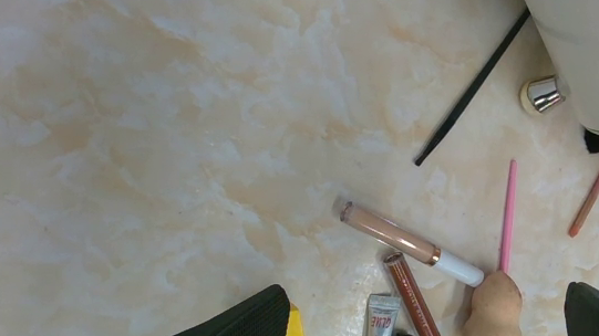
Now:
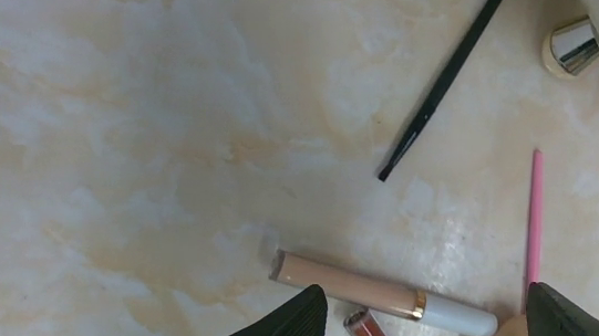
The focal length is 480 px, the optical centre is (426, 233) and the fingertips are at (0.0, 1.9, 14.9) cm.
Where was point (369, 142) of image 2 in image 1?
[411, 138]
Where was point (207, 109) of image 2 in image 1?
[315, 101]
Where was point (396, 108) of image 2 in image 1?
[430, 119]
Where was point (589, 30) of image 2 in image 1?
[553, 85]
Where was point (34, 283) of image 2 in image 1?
[188, 203]
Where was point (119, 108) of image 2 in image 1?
[262, 92]
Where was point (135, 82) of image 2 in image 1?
[275, 76]
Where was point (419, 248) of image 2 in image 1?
[435, 216]
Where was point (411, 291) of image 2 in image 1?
[431, 245]
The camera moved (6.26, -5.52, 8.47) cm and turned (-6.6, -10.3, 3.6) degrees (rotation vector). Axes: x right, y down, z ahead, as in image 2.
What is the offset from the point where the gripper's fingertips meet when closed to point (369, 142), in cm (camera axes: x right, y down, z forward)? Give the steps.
Same point in image 1: (411, 138)
Lens distortion: small
Without the rotation = (411, 138) rotated by (6.6, 10.3, -3.6) degrees = (491, 76)
Shift in x = 491 - 369 = 122 px
Pixels from centre = 491 - 426 = 65 px
Depth = (focal length * move right - pixels from centre * move ahead) / shift = (480 * 6.26 - 65 * 8.47) / 122 = (3004.8 - 550.55) / 122 = 2454.25 / 122 = 20.1 cm
Right of the camera = (x - centre x) * depth / focal length = (369 - 426) * 20.1 / 480 = -2.4 cm
Down from the camera = (y - centre y) * depth / focal length = (142 - 233) * 20.1 / 480 = -3.8 cm
From the fingertips = (right, down, depth) - fingertips = (-2.4, -3.8, 20.1) - (0.0, 1.9, 14.9) = (-2.4, -5.7, 5.2) cm
Would closing now pinch that exact spot? no
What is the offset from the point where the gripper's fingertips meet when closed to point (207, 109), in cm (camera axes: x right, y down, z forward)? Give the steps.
Same point in image 1: (315, 101)
Lens distortion: small
Without the rotation = (315, 101) rotated by (6.6, 10.3, -3.6) degrees = (391, 48)
Shift in x = 391 - 207 = 184 px
Pixels from centre = 391 - 426 = -35 px
Depth = (focal length * move right - pixels from centre * move ahead) / shift = (480 * 6.26 - (-35) * 8.47) / 184 = (3004.8 - (-296.45)) / 184 = 3301.25 / 184 = 17.9 cm
Right of the camera = (x - centre x) * depth / focal length = (207 - 426) * 17.9 / 480 = -8.2 cm
Down from the camera = (y - centre y) * depth / focal length = (109 - 233) * 17.9 / 480 = -4.6 cm
From the fingertips = (right, down, depth) - fingertips = (-8.2, -4.6, 17.9) - (0.0, 1.9, 14.9) = (-8.2, -6.5, 3.0) cm
Would closing now pinch that exact spot? no
